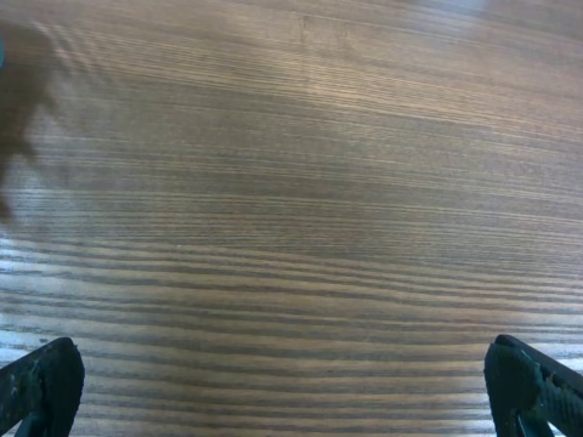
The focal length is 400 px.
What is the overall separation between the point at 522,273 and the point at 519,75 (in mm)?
212

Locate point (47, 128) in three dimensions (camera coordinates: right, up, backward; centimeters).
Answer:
(-14.0, 5.2, -22.3)

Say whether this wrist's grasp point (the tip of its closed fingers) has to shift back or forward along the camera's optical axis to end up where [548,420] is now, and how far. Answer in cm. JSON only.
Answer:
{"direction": "back", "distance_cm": 2.3}

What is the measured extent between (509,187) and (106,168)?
270 mm

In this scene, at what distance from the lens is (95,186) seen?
0.212 metres

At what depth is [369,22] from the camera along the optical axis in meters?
0.351

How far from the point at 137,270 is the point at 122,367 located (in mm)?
46

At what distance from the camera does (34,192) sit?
202 mm

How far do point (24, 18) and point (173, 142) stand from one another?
0.141 meters

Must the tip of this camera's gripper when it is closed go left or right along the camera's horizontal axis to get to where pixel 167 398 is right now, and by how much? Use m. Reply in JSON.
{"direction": "left", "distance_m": 0.052}

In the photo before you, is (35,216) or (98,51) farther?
(98,51)

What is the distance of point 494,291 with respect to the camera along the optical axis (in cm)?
23.8

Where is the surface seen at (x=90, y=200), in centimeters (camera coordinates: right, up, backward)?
(-10.7, 0.9, -20.7)

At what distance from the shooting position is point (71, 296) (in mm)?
182

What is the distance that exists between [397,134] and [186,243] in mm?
171

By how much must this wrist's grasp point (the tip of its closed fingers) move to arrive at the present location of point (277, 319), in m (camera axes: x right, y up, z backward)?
(-0.005, -0.017, -0.104)

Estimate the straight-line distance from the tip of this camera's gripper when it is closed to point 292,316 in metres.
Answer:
0.108

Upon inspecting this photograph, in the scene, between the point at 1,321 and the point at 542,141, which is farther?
the point at 542,141

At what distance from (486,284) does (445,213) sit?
5.1 cm

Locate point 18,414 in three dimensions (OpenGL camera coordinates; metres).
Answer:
(-0.051, -0.037, -0.072)

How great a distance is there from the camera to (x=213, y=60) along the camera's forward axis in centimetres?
28.2

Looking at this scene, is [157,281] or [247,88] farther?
[247,88]

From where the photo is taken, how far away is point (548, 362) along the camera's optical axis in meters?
0.079

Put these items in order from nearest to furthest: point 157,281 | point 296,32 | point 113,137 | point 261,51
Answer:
point 157,281, point 113,137, point 261,51, point 296,32

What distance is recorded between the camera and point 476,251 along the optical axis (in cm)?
25.0

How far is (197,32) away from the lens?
293 mm

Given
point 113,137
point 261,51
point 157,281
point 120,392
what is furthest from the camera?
point 261,51
